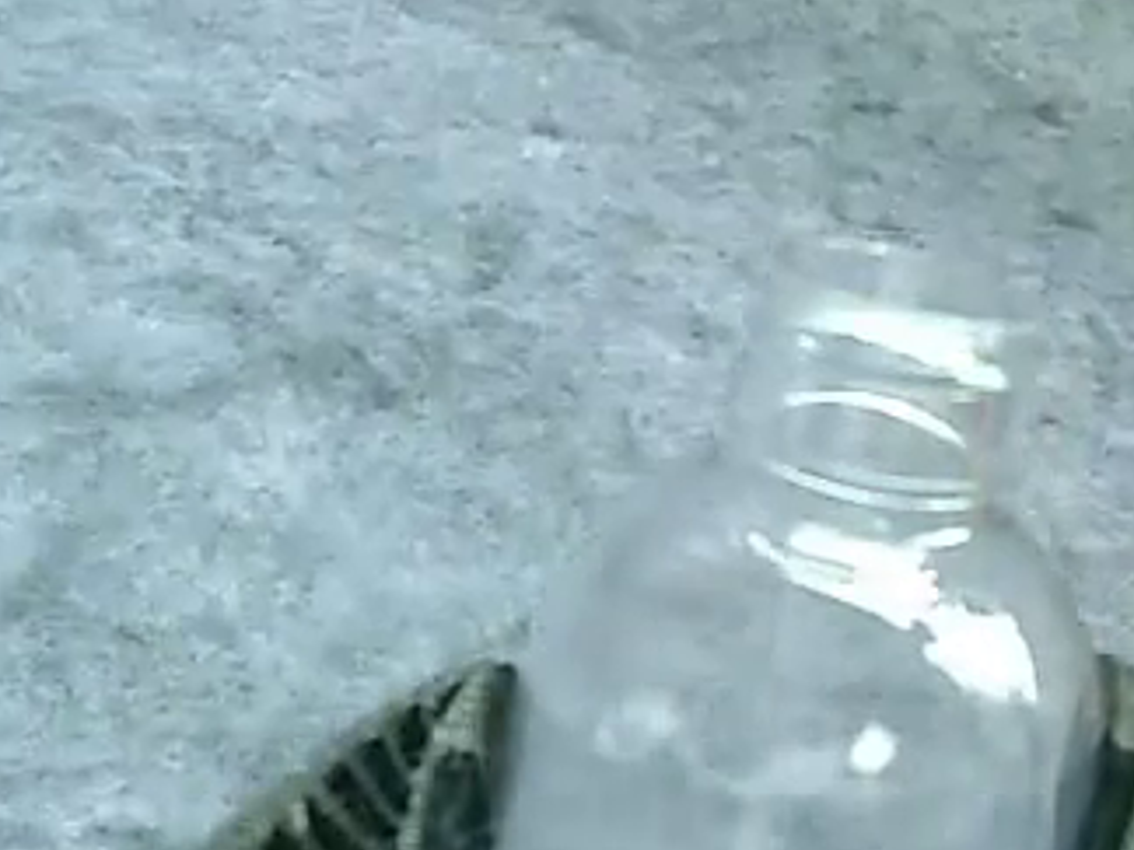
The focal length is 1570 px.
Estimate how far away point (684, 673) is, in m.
0.111
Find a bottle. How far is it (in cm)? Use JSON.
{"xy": [810, 725], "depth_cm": 10.8}
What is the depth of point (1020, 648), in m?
0.111
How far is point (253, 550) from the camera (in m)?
0.216
